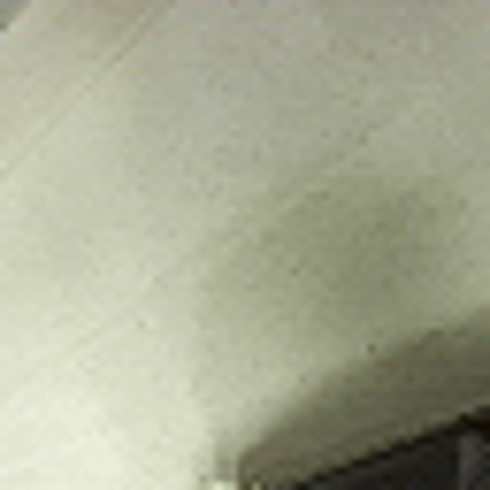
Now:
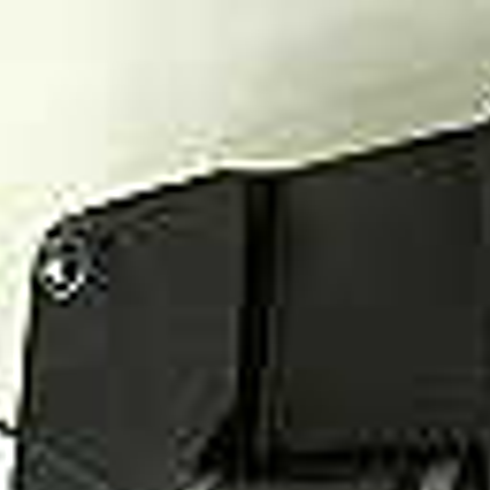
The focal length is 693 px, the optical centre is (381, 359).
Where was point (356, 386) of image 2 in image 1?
out of view
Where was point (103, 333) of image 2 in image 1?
out of view
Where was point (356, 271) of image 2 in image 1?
out of view
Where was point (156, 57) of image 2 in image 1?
[97, 301]
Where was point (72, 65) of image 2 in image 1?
[22, 325]
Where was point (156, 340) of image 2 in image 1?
out of view
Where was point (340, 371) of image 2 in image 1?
out of view
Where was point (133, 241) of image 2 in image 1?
out of view
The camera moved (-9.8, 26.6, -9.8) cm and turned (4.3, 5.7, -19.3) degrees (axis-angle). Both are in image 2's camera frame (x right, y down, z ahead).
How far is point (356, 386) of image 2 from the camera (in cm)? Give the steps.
In image 1: out of view, so can't triangulate
Depth ≈ 49.4 cm
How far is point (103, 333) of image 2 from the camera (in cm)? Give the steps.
In image 1: out of view, so can't triangulate
Depth ≈ 56.3 cm
